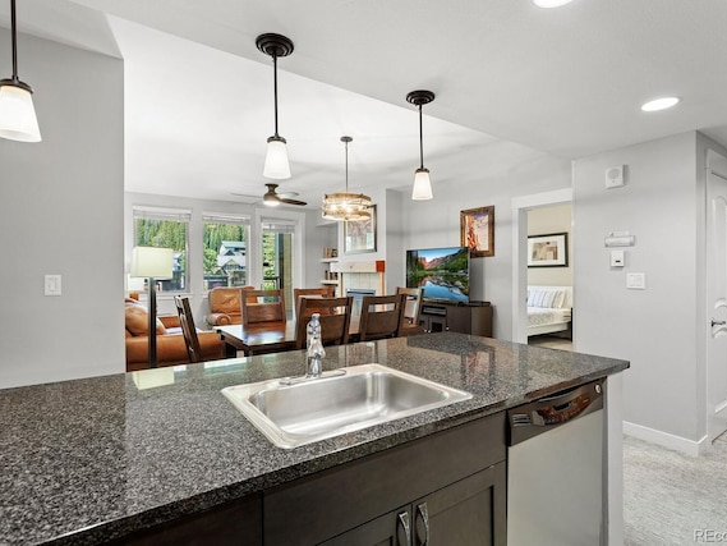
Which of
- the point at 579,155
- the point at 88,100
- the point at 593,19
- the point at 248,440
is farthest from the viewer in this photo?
the point at 579,155

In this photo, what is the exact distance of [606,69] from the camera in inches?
75.3

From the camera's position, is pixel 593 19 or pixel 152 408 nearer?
pixel 152 408

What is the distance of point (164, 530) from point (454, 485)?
0.70 meters

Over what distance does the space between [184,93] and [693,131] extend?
352cm

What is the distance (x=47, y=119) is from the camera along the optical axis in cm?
219

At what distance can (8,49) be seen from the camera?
81.9 inches

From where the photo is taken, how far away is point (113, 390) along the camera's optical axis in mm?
1256

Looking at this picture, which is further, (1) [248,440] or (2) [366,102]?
(2) [366,102]

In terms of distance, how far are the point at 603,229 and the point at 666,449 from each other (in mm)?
1670

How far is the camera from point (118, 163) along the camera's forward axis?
238 cm

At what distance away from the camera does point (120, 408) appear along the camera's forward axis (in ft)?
3.59

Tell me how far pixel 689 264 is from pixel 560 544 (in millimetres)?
2289

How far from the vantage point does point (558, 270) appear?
282 inches

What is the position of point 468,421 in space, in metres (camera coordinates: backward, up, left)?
(-1.08, -0.40, -0.28)

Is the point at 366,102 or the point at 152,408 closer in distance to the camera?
the point at 152,408

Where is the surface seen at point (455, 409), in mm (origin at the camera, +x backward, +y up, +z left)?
(-1064, -366, -246)

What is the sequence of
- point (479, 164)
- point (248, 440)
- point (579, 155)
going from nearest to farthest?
1. point (248, 440)
2. point (579, 155)
3. point (479, 164)

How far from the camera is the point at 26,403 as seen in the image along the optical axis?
1.12 meters

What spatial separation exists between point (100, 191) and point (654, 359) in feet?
12.7

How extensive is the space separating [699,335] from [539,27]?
243 cm

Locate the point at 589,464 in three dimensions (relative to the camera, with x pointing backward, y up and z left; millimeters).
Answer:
(-1506, -728, -859)

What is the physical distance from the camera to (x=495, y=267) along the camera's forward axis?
15.5ft
